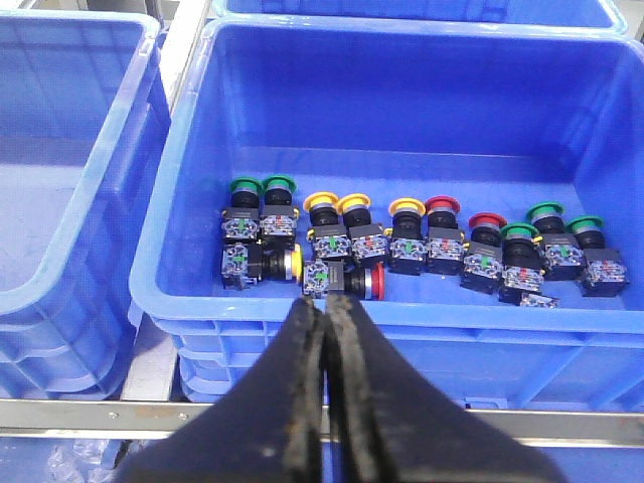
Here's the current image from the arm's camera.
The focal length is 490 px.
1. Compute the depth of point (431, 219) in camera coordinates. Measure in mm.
Approximately 508 millimeters
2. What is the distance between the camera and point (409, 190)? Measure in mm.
Approximately 563 millimeters
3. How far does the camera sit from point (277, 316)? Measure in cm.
Approximately 28.4 centimeters
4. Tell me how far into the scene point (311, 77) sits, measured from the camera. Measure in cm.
Approximately 51.6 centimeters
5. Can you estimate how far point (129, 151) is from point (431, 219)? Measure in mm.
Approximately 293 millimeters
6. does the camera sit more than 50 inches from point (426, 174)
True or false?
False
